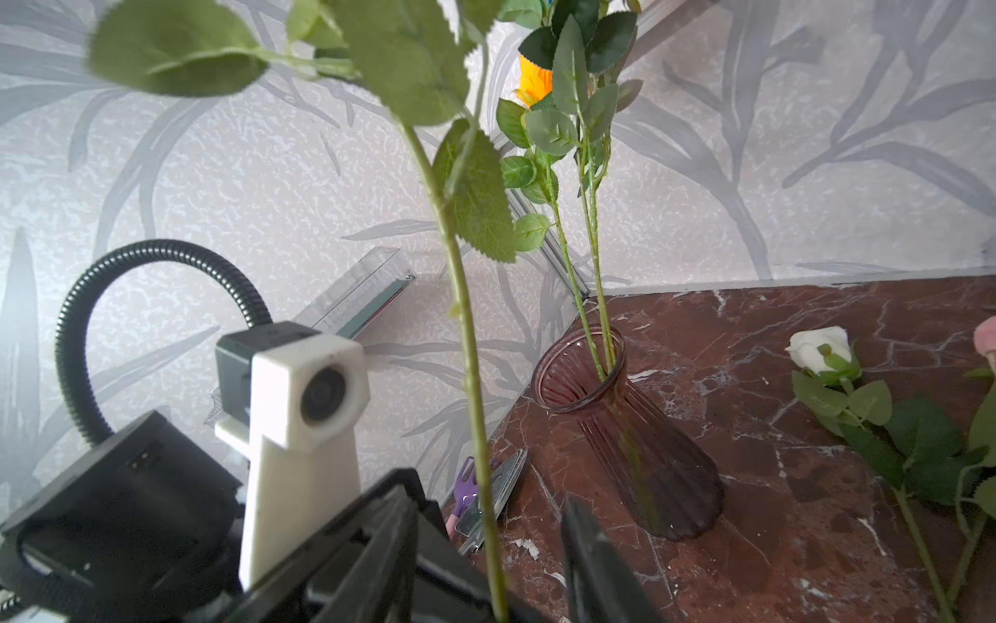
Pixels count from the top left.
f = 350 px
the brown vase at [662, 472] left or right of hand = right
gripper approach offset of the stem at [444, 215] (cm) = 3.3
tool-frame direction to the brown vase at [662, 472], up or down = down
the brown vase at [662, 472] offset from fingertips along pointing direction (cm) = 17.3
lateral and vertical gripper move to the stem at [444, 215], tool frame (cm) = left 1.0, then up 6.7
